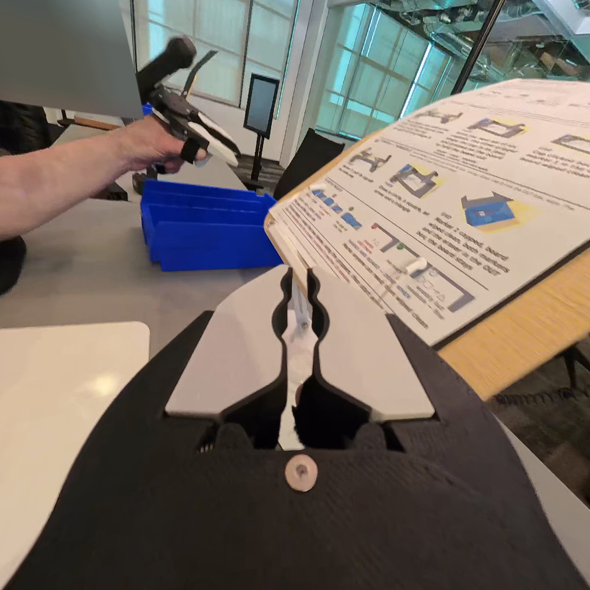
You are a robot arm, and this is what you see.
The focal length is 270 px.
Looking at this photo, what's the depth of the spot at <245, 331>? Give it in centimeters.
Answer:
Its depth is about 8.8 centimeters.
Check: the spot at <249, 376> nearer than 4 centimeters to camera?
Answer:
no
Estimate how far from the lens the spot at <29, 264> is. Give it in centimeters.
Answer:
Approximately 42.7 centimeters.
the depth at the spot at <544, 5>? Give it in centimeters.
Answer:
About 232.2 centimeters from the camera.
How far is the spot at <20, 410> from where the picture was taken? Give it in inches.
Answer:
Approximately 10.6 inches.
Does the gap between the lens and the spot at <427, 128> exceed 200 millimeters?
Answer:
yes
